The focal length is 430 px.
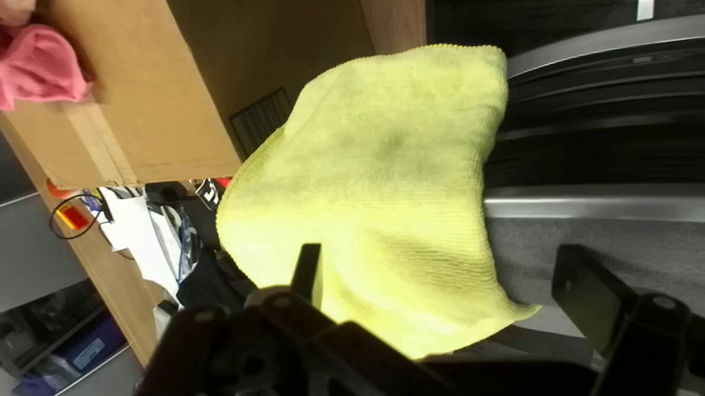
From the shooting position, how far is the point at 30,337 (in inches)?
132.41

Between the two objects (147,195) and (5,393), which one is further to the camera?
(5,393)

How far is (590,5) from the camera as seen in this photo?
3.333ft

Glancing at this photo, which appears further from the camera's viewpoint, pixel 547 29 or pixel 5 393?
pixel 5 393

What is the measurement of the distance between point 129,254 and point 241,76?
1.047m

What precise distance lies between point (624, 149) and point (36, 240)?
5.214 feet

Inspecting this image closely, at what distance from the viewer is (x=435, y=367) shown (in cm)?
9.2

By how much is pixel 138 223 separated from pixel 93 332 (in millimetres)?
2770

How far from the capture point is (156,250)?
1.017 meters

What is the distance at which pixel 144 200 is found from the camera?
94.4 centimetres

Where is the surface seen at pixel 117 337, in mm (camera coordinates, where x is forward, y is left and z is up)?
(3241, 1742, -1040)

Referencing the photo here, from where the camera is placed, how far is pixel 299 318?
4.26 inches

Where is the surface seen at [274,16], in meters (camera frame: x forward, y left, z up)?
(0.387, 0.069, 0.161)

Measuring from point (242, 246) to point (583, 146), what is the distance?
420 mm

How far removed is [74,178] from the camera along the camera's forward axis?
0.517 meters

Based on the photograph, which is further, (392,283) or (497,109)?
(497,109)

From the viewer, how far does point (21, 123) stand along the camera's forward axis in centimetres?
50.7
